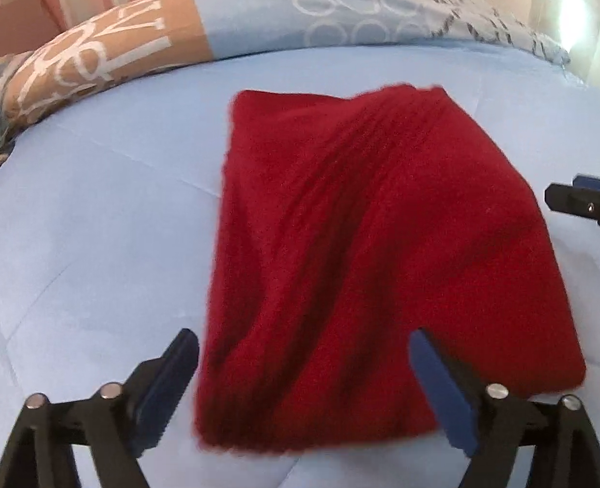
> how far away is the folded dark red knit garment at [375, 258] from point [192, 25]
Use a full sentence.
The segment joining point [192, 25] and the folded dark red knit garment at [375, 258] has a length of 60 cm.
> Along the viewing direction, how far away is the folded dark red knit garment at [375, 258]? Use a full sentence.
The camera sees the folded dark red knit garment at [375, 258] at a depth of 14 cm.
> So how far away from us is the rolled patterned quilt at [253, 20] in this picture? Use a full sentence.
The rolled patterned quilt at [253, 20] is at a depth of 47 cm.
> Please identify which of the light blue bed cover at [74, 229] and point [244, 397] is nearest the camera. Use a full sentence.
Weighing the light blue bed cover at [74, 229] against point [244, 397] for camera distance, the nearer is point [244, 397].
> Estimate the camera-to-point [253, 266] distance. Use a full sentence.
The depth of point [253, 266] is 14 cm.
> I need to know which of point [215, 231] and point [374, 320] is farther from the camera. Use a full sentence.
Depth comparison of point [215, 231] and point [374, 320]: the farther is point [215, 231].
